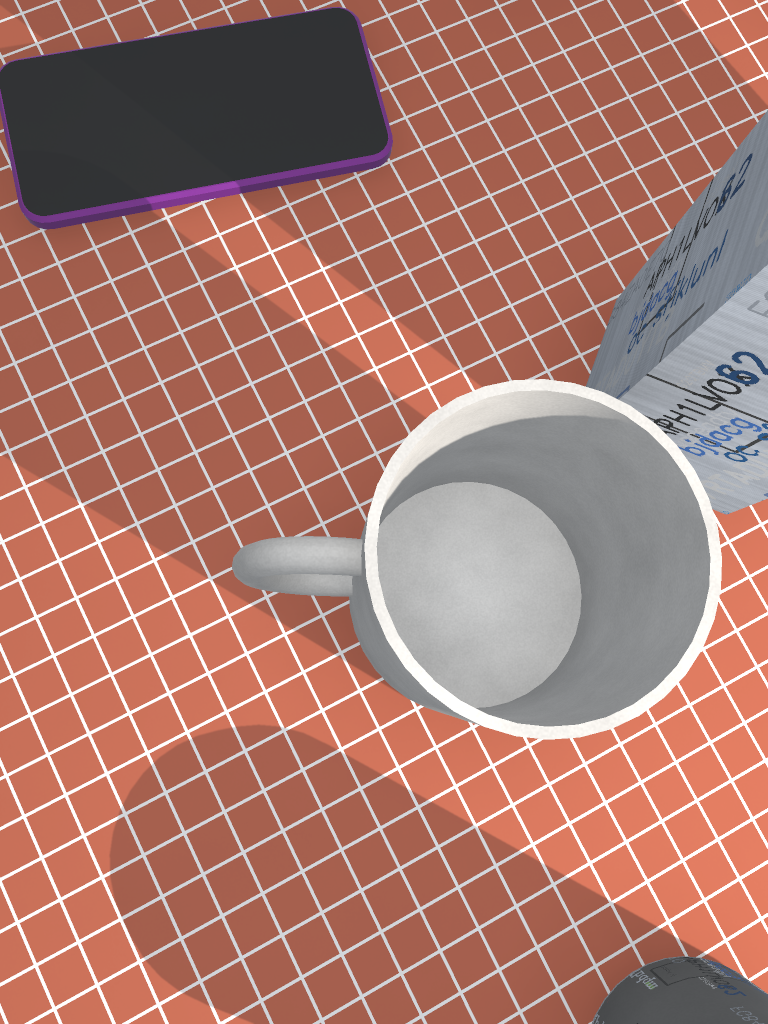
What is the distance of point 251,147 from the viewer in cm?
34.1

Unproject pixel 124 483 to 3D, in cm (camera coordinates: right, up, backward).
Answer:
(-9.6, 1.1, -32.1)

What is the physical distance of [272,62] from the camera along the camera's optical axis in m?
0.348

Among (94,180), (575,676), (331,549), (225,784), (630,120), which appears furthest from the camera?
(630,120)

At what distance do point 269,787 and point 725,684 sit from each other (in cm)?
17.3

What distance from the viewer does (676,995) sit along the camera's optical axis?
0.272 m

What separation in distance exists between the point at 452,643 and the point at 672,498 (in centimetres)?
11.2

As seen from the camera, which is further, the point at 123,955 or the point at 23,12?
the point at 23,12

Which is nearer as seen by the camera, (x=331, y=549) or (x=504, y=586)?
(x=331, y=549)

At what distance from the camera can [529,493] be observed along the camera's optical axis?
319 millimetres

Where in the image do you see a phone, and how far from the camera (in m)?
(191, 116), 0.341 m

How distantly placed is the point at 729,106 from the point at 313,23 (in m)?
0.180

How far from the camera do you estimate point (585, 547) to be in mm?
309

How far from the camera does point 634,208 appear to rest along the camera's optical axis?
0.358 metres

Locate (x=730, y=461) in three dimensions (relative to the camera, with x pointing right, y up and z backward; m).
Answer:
(0.115, 0.017, -0.286)

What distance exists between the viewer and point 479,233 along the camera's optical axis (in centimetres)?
35.0

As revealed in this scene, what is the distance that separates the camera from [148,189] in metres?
0.334

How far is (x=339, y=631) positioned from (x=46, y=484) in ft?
0.397
